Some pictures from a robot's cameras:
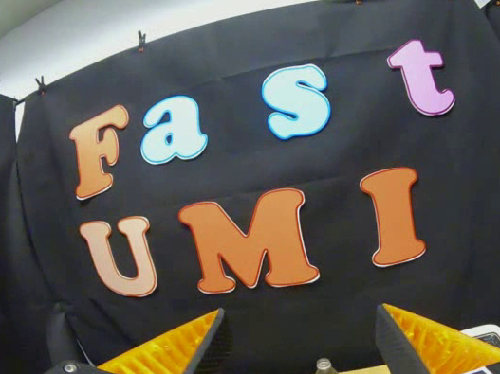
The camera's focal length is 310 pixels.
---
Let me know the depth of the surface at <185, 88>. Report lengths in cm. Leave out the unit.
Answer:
87.4
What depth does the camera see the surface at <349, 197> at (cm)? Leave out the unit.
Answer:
74.5
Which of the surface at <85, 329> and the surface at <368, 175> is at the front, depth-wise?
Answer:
surface at <368, 175>
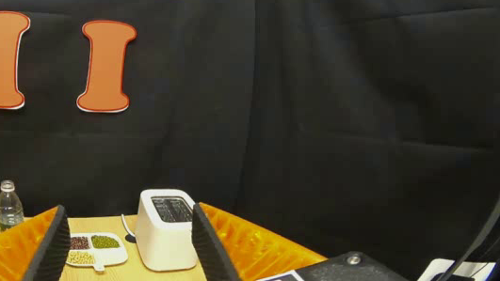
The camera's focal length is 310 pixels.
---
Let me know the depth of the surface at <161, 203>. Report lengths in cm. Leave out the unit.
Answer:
61.5
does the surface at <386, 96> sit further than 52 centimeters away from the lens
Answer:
yes
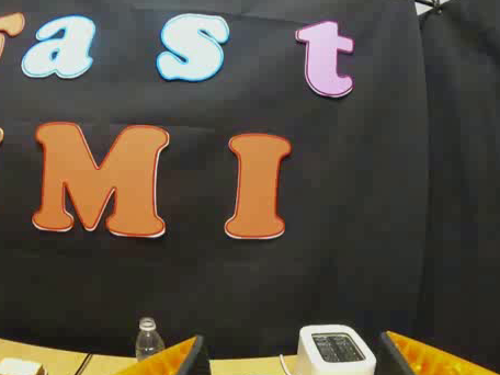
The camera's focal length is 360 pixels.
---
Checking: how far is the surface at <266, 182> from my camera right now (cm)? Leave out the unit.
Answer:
87.8
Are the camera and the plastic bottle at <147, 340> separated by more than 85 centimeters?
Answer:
no
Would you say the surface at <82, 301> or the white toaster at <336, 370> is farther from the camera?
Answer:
surface at <82, 301>
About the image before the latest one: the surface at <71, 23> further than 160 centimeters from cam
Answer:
no
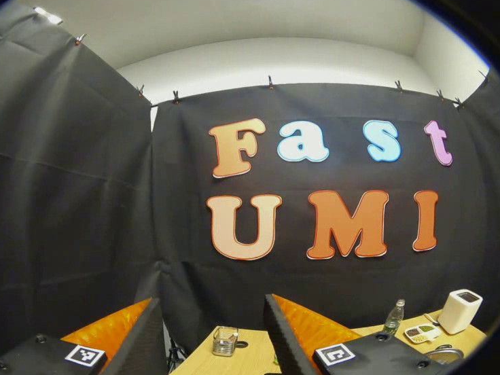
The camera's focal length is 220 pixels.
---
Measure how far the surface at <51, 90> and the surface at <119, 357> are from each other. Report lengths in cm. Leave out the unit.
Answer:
82.2
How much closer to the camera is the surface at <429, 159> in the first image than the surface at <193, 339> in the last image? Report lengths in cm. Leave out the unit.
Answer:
19.8
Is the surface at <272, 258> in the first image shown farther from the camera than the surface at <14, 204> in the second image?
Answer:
yes
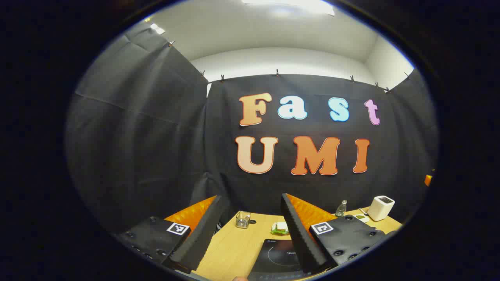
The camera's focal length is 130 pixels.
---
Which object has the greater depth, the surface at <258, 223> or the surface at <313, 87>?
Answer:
surface at <313, 87>
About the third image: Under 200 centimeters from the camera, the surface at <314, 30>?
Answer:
yes
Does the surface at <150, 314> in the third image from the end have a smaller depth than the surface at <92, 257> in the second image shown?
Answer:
no
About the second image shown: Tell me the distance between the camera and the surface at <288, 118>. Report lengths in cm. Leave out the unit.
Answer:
94.9
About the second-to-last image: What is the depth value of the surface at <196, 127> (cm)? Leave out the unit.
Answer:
108.2
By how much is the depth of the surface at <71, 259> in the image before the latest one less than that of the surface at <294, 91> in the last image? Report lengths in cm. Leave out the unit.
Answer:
43.1
